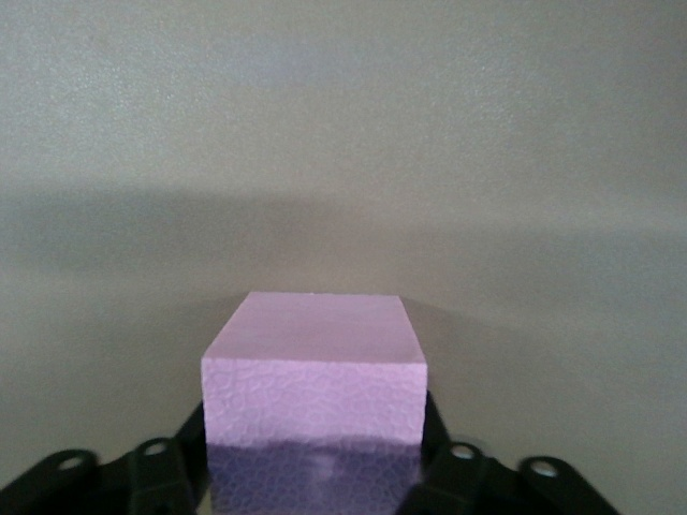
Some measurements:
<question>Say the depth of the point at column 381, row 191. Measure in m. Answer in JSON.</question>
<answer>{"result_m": 0.154}</answer>
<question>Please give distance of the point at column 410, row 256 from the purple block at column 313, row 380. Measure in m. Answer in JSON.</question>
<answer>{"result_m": 0.067}</answer>
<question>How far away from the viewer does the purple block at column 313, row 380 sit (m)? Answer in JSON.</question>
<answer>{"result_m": 0.112}</answer>
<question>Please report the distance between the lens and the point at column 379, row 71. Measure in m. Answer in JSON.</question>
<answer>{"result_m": 0.145}</answer>
